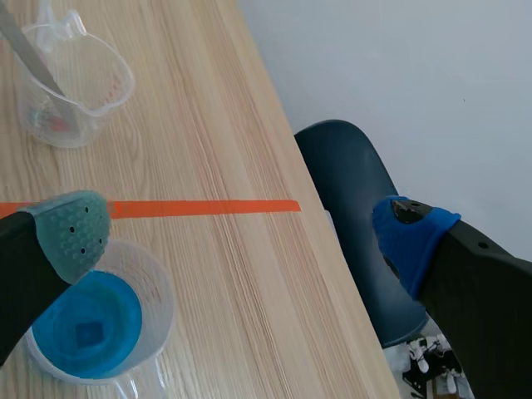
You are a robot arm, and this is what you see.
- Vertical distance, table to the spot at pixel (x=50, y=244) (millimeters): 231
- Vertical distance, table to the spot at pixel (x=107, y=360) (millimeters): 21
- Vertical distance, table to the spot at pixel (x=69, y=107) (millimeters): 82
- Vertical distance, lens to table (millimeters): 327
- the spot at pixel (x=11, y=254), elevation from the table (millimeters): 235
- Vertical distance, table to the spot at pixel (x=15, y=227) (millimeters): 237
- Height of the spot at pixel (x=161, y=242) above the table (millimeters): 0
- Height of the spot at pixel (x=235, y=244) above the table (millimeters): 0
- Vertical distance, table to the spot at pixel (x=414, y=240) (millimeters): 286
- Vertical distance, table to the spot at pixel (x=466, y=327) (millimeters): 293
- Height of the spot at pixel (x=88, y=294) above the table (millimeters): 21
